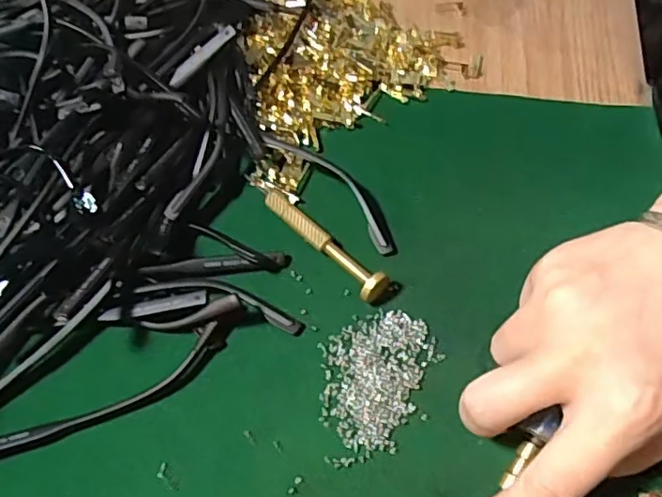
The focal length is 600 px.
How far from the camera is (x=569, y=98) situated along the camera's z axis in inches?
13.16

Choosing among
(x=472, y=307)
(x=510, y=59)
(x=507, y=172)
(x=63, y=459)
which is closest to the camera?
(x=63, y=459)

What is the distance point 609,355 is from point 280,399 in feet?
0.42

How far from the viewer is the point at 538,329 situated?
0.699 ft

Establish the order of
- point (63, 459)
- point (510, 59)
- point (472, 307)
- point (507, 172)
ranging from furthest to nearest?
point (510, 59), point (507, 172), point (472, 307), point (63, 459)

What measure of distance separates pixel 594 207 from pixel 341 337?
14.3 centimetres

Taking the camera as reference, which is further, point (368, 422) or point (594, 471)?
point (368, 422)

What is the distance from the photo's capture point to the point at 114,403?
0.25 meters

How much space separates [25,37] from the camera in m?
0.33

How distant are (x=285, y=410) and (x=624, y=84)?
259 millimetres

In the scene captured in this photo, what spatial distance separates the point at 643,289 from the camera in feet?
0.65

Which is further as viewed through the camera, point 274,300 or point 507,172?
point 507,172

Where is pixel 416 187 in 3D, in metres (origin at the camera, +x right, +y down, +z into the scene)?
(0.044, -0.031, 0.309)

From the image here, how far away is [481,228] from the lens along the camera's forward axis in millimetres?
297

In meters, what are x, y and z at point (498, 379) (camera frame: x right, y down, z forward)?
(0.057, 0.045, 0.206)

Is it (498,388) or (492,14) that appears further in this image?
(492,14)

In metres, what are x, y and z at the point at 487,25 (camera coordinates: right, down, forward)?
(0.095, -0.136, 0.368)

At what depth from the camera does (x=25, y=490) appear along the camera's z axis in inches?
9.33

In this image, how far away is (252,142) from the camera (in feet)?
0.97

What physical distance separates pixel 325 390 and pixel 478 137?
6.43 inches

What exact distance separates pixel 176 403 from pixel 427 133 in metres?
0.19

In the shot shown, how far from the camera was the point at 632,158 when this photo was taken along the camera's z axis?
0.31 m

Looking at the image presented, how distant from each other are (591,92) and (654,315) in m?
0.18
